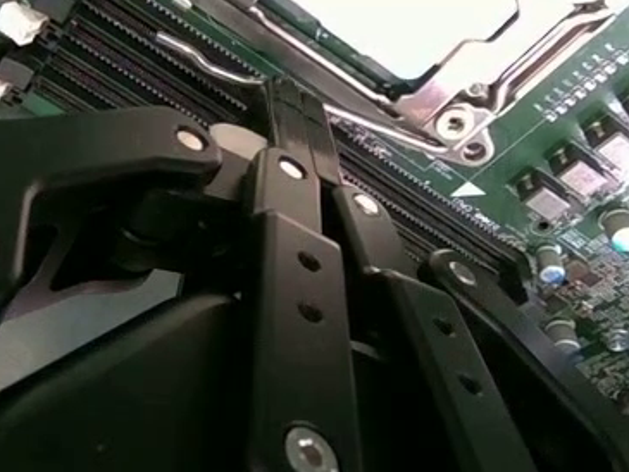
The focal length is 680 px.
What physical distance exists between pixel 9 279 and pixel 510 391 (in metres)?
0.077

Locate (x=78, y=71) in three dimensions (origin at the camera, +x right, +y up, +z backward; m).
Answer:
(-0.056, 0.039, -0.155)

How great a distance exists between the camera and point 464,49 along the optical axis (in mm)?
147

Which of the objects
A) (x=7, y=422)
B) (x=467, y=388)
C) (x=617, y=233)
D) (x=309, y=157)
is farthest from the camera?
(x=617, y=233)

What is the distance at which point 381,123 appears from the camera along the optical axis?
0.166 m

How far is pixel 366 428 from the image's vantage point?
0.283 ft

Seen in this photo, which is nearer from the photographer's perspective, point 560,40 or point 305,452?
point 305,452

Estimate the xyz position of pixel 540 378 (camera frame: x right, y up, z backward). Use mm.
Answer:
(33, -21, -109)

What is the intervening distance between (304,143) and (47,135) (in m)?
0.056

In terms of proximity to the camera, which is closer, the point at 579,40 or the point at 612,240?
the point at 579,40

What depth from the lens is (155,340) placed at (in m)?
0.078

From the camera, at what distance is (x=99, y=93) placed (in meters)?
0.161

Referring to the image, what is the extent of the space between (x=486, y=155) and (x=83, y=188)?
11.0 centimetres

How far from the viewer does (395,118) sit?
164 millimetres

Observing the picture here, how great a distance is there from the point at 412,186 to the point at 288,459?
12.2cm

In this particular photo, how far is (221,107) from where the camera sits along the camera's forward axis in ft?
0.533

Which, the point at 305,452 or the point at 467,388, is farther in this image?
the point at 467,388

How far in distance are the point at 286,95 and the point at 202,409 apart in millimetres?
88

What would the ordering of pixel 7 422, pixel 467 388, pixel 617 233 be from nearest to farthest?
pixel 7 422 < pixel 467 388 < pixel 617 233

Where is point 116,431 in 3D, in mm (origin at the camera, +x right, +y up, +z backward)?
(-19, -19, -66)

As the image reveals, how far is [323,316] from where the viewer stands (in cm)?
8.7

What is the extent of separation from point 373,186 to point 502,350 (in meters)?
0.074

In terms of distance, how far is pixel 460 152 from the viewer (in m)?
0.171
